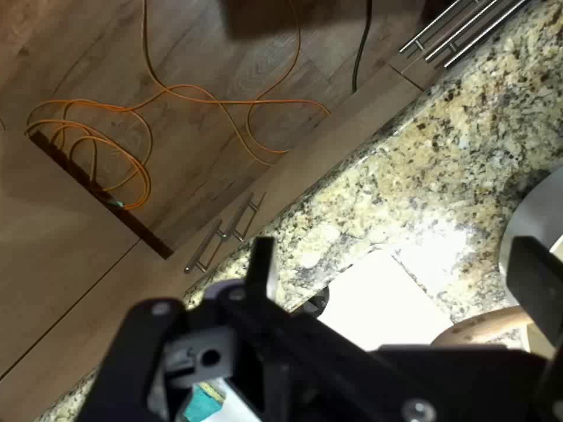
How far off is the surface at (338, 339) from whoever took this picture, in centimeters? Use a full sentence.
The distance between the lens and the surface at (338, 339) is 9.0 cm.

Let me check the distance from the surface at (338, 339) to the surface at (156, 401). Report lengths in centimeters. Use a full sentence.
A string stretched from the surface at (338, 339) to the surface at (156, 401) would measure 3.7 cm.

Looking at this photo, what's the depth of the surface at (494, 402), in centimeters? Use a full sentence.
Along the camera's viewing axis, the surface at (494, 402) is 7.9 cm out.

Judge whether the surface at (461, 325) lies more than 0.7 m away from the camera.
no

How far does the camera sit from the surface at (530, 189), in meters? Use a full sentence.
In this image, the depth of the surface at (530, 189) is roughly 0.410 m.

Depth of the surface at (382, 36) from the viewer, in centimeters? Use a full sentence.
From the viewpoint of this photo, the surface at (382, 36) is 112.7 cm away.

